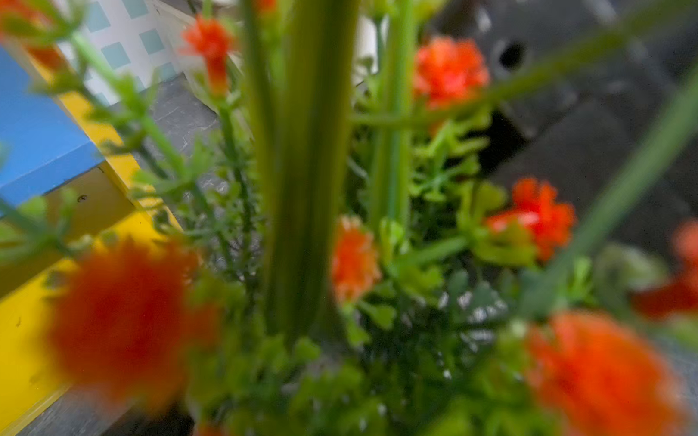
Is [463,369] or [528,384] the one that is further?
[463,369]

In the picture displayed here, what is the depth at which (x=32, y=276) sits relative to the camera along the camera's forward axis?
235 mm

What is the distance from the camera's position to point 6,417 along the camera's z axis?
18.1cm

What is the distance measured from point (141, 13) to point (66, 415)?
0.51 meters

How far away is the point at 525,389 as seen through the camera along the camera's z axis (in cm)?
3.1

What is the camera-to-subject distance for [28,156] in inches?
5.24

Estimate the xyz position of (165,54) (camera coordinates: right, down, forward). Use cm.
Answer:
(-32.1, -26.7, 48.6)

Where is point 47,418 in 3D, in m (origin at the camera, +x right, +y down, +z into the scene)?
(-0.206, 0.128, 0.188)

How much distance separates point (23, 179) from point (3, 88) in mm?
91

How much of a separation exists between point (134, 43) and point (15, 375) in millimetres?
457

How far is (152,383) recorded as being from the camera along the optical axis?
0.03m

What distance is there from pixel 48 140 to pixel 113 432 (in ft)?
0.49

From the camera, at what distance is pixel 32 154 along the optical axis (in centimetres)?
13.4

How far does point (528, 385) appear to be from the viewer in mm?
31

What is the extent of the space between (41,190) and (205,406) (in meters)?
0.17

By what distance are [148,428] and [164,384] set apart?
68mm

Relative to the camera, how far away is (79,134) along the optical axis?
14.4 centimetres

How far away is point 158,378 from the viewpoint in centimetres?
2.8

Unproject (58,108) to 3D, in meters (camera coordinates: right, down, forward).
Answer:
(-0.165, -0.059, 0.156)
